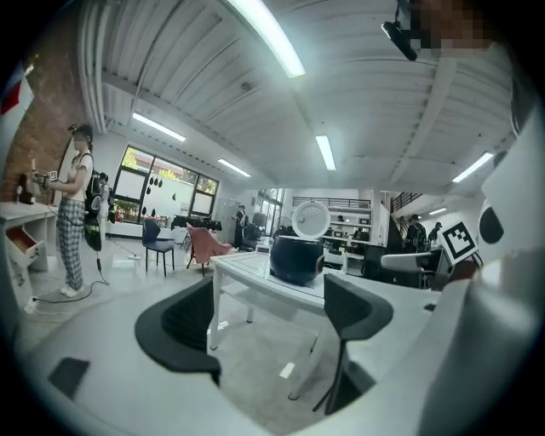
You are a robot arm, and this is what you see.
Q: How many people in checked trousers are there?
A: There is one person in checked trousers.
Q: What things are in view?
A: In view are a table with a dark round pot on it, chairs, a standing person, a black-and-white square marker, windows, shelves and ceiling lights.
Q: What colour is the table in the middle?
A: The table in the middle is white.
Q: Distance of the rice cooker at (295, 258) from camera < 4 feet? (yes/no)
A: yes
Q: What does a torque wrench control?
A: How tightly a bolt is turned
